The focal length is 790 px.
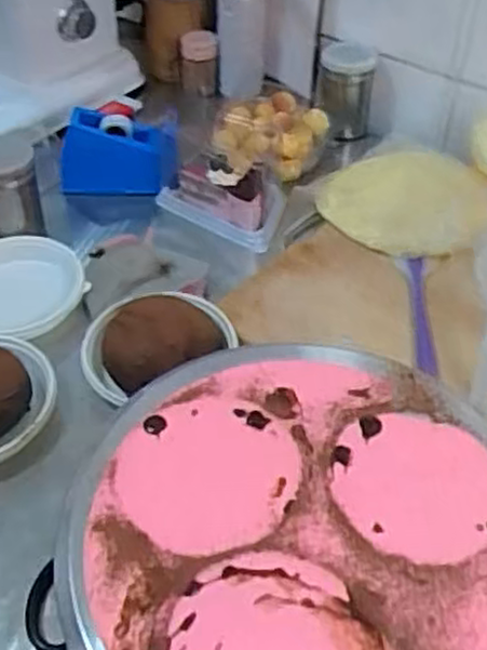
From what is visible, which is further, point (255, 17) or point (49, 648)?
point (255, 17)

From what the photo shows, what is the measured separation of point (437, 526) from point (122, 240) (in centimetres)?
45.5

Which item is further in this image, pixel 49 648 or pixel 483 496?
pixel 49 648

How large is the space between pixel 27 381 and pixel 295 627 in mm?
331

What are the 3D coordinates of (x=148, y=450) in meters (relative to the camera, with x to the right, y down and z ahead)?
(-0.061, 0.078, 0.511)

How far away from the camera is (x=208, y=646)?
0.43 m

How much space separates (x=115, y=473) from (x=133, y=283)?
297mm

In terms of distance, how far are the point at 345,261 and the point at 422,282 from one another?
7.9 cm

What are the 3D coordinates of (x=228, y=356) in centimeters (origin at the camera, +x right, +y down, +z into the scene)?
(-1.1, 2.1, 56.9)

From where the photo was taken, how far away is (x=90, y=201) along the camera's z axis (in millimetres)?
896

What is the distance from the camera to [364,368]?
1.846 feet

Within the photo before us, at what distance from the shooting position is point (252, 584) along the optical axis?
1.487ft

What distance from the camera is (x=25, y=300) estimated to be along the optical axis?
80.6cm

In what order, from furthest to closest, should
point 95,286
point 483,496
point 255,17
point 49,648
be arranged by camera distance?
point 255,17 > point 95,286 > point 49,648 > point 483,496

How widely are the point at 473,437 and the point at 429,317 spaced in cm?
24.4

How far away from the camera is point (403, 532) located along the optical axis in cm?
47.7

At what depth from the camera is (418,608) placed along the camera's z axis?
44.6 centimetres

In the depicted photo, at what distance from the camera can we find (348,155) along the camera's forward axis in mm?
988

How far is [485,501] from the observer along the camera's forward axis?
19.31 inches

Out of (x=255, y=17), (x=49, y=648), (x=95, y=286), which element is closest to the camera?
(x=49, y=648)

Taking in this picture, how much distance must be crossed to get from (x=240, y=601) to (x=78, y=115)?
594mm

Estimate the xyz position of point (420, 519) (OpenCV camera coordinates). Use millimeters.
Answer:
(103, 112, 482)

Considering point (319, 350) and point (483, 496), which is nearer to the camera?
point (483, 496)
